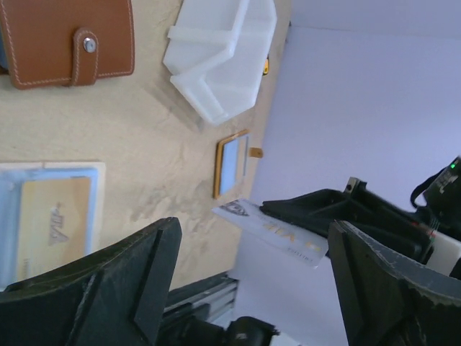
Question: If the goal is to get the brown snap wallet nearer the photo's vertical midline, should I tap its left or right side?
Answer: Left

Question: Suppose two grippers wait at opposite side edges of the image. Which one, right or left, has the longer reach to the gold card near (x=54, y=198)?
Answer: Right

Question: Which direction in the camera image, right or left, would you advise sending the gripper so it ends up farther from the gold card near (x=54, y=198)?
Answer: Right

Question: If this image were projected onto a see-through screen, is the brown snap wallet on the right or left for viewers behind the screen?
Answer: Right

